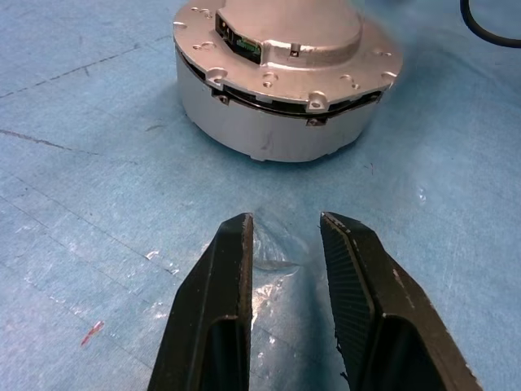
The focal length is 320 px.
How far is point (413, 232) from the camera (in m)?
0.134
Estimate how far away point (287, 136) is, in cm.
12.2
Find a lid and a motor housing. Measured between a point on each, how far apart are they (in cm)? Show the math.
Lid: at (285, 41), depth ~ 11.3 cm
Motor housing: at (276, 122), depth ~ 11.6 cm
Offset across the image ~ 2.8 cm
Depth offset = 11.6 - 11.3 = 0.3 cm
Straight-line distance = sqrt(offset across the image**2 + depth offset**2) = sqrt(2.8**2 + 0.3**2) = 2.8 cm
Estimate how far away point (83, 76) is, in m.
0.158
